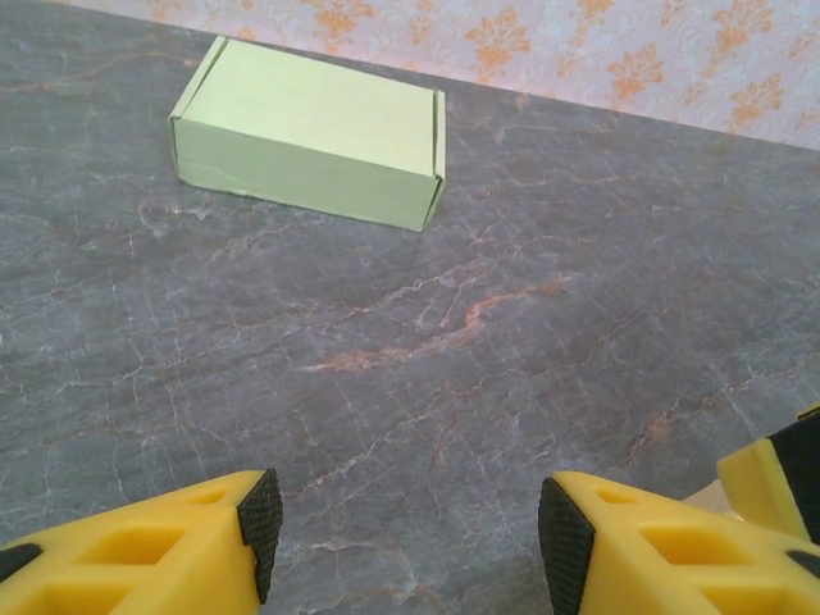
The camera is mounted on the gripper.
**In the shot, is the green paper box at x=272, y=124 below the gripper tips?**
no

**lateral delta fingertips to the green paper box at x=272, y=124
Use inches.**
left 3.1

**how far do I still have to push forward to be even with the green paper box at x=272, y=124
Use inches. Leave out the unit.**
8.9

